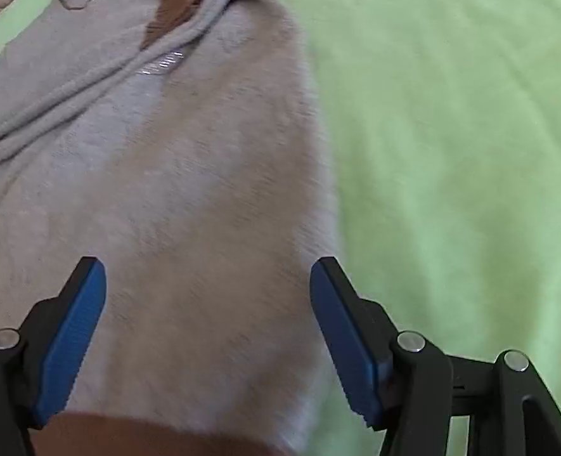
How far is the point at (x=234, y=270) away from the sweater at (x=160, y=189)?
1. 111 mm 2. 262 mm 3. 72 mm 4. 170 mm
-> 3
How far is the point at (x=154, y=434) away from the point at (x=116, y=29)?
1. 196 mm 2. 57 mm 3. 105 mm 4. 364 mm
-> 4
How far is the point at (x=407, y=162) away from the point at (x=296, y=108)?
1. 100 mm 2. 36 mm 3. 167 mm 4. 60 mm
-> 4
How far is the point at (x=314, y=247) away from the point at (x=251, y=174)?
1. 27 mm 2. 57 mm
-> 2
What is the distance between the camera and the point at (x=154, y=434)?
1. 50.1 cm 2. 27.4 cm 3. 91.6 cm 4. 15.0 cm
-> 4
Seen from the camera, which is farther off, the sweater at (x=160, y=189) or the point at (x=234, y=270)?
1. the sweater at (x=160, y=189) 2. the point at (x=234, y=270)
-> 1
